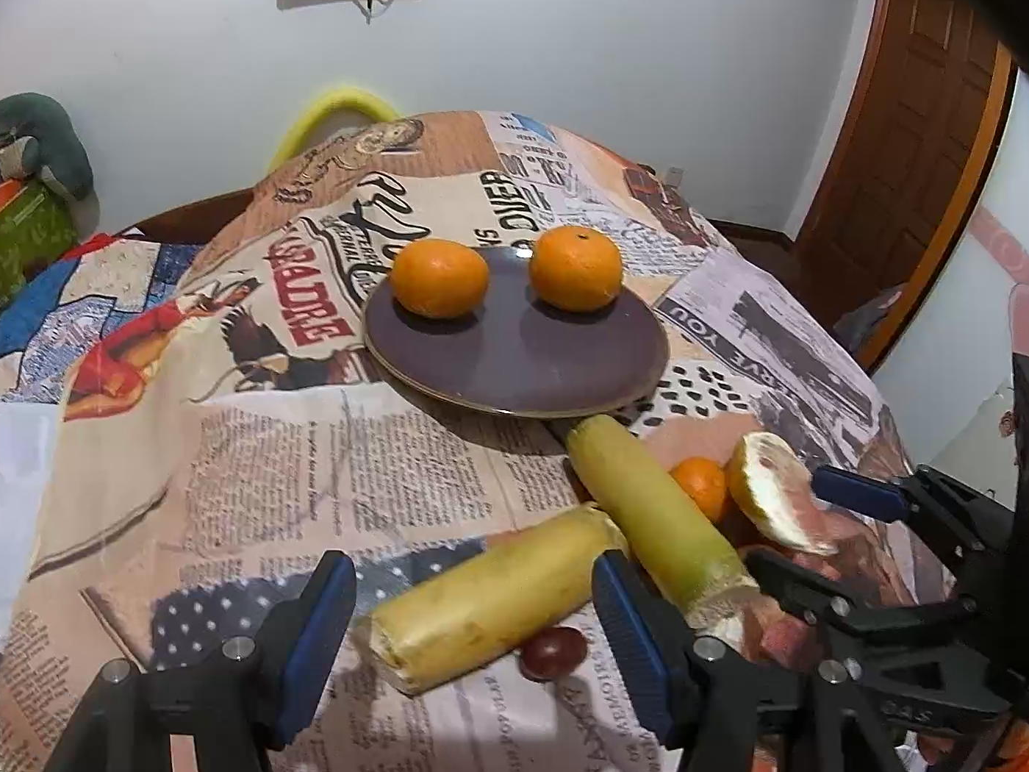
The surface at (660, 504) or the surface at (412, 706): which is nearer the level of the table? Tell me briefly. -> It's the surface at (412, 706).
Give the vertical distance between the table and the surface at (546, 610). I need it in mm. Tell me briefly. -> It's 18 millimeters up.
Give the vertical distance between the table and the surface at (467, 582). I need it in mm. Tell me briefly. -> Its height is 24 millimeters.
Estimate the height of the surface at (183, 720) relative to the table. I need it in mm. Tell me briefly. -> Its height is 100 millimeters.
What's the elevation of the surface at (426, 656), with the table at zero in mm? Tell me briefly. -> Its height is 23 millimeters.
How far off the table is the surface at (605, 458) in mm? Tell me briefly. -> It's 22 millimeters up.
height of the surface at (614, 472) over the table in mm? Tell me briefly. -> It's 25 millimeters up.
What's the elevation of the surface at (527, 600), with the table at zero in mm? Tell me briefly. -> Its height is 23 millimeters.
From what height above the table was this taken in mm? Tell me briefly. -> It's 177 millimeters up.
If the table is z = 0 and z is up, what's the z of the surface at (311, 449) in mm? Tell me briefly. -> Its height is 0 millimeters.
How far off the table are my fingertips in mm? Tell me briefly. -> The tips are 53 millimeters up.
